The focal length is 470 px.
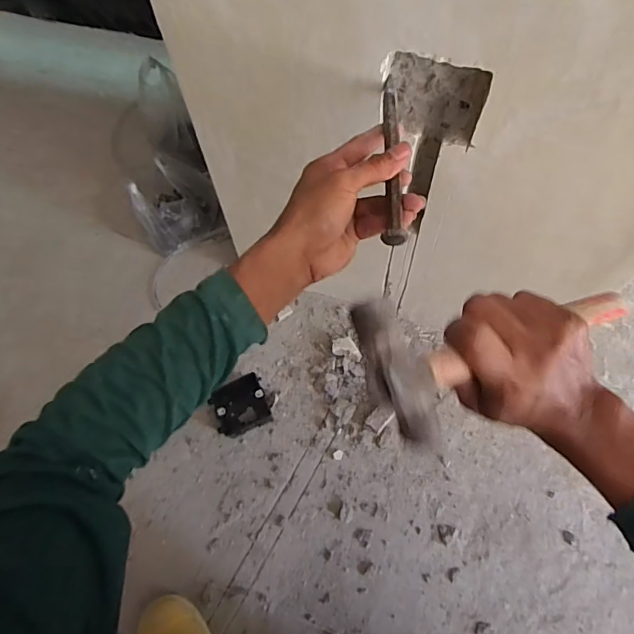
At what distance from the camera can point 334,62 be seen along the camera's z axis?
1.386 feet

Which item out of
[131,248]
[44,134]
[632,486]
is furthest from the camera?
[44,134]

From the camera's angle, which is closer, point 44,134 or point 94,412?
point 94,412

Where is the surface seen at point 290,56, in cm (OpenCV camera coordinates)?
(-2.5, -24.2, 43.5)

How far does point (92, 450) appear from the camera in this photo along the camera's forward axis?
0.336 meters

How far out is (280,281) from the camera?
373 millimetres

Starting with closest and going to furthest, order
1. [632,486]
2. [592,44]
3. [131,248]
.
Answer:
1. [632,486]
2. [592,44]
3. [131,248]

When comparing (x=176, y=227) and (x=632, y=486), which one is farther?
(x=176, y=227)

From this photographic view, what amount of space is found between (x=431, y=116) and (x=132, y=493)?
2.172ft

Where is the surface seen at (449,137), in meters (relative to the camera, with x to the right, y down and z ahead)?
(0.131, -0.177, 0.463)

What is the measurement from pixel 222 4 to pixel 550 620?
0.815 metres

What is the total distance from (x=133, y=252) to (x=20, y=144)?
45.8 centimetres

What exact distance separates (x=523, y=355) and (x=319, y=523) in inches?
19.59

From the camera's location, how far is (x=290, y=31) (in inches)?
16.32

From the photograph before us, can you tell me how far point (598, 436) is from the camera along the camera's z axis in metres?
0.318

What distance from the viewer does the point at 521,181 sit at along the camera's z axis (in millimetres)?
474

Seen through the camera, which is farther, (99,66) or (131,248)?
(99,66)

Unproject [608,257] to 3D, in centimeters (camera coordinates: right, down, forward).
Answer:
(32.7, -6.7, 52.6)

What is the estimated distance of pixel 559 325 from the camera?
0.989 feet

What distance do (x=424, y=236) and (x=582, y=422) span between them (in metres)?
0.329

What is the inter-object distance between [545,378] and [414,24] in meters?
0.287

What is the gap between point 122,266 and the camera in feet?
2.868

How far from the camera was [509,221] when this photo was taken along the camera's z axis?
534 mm
